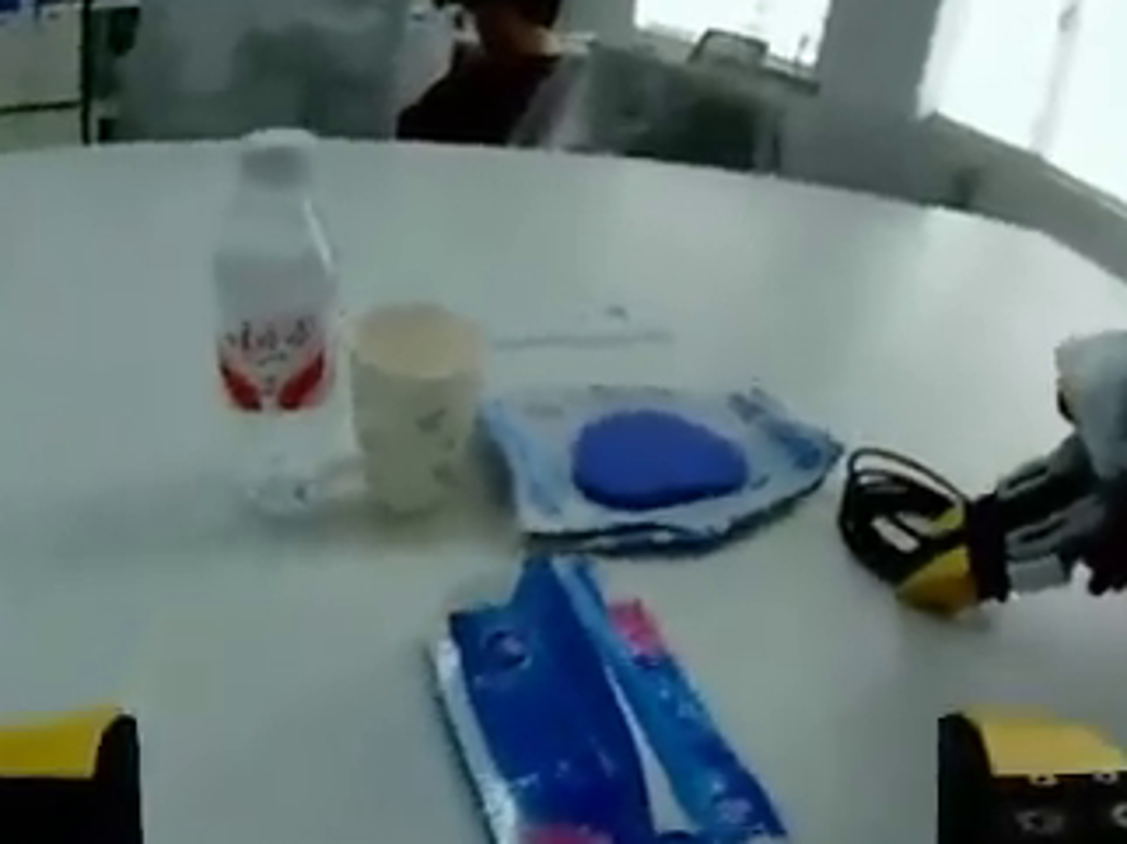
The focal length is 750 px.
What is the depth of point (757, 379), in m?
0.556
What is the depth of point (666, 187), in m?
1.024
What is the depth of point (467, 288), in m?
0.616
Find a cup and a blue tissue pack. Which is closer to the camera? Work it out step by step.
Cup: pixel (418, 358), depth ≈ 34.3 cm
Blue tissue pack: pixel (621, 807), depth ≈ 21.5 cm
Comparison: 21.5 < 34.3
Answer: blue tissue pack
